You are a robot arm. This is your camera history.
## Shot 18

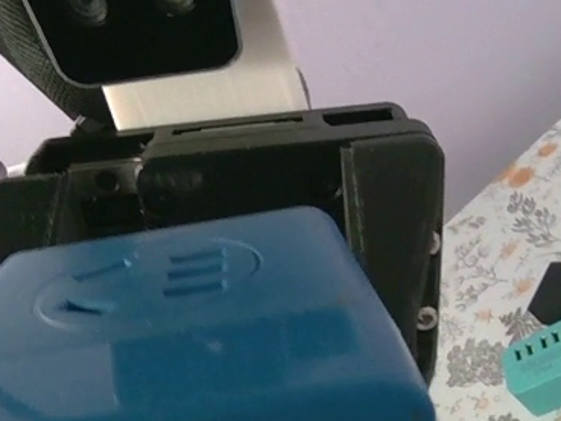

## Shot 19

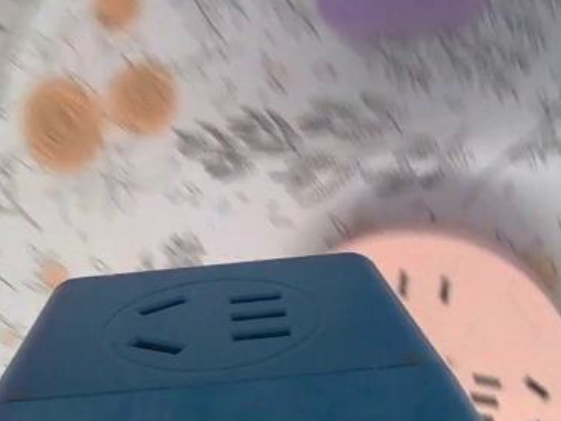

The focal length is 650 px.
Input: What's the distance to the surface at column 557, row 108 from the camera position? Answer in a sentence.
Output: I'd say 22.0 centimetres.
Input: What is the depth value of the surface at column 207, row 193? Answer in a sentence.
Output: The camera is 25.7 centimetres from the surface at column 207, row 193.
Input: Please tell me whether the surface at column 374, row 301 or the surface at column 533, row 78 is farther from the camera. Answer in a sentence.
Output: The surface at column 533, row 78 lies farther out.
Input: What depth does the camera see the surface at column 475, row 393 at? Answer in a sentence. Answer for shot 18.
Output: The surface at column 475, row 393 sits about 56.1 centimetres away.
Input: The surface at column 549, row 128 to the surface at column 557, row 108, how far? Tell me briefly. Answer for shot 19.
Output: About 0.6 centimetres, straight-line.
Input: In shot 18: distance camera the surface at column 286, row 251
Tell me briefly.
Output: 8.7 centimetres.
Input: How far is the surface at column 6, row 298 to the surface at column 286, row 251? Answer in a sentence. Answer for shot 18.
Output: That's roughly 3.8 centimetres.
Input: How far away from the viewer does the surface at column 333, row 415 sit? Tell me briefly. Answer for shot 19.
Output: Around 7.1 centimetres.
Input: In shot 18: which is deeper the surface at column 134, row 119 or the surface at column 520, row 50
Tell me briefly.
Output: The surface at column 520, row 50, by depth.
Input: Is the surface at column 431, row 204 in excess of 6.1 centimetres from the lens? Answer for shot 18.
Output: yes
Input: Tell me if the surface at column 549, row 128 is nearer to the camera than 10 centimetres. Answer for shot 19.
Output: no
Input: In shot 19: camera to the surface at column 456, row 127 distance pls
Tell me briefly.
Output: Maybe 22.9 centimetres.
